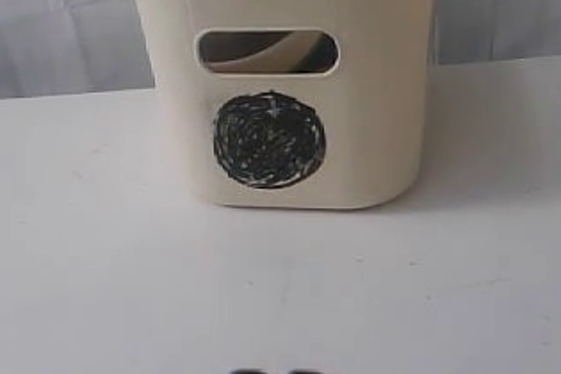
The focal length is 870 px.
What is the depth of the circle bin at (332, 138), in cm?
48.5
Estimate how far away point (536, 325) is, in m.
0.420
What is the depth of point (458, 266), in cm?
46.7
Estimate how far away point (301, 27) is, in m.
0.453
